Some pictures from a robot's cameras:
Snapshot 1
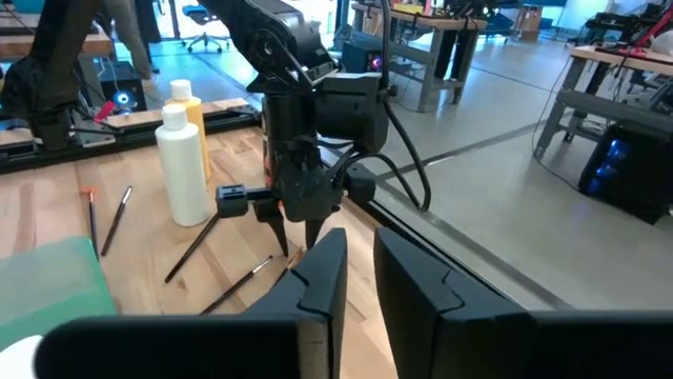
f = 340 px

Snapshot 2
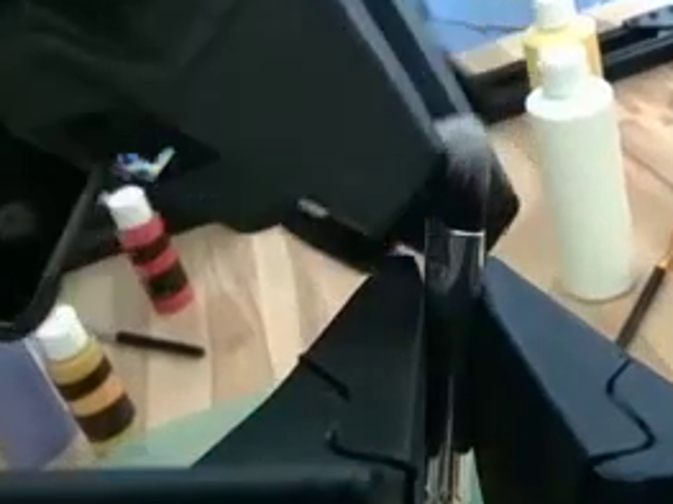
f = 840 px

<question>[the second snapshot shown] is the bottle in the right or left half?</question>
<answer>right</answer>
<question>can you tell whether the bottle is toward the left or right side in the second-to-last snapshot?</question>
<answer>left</answer>
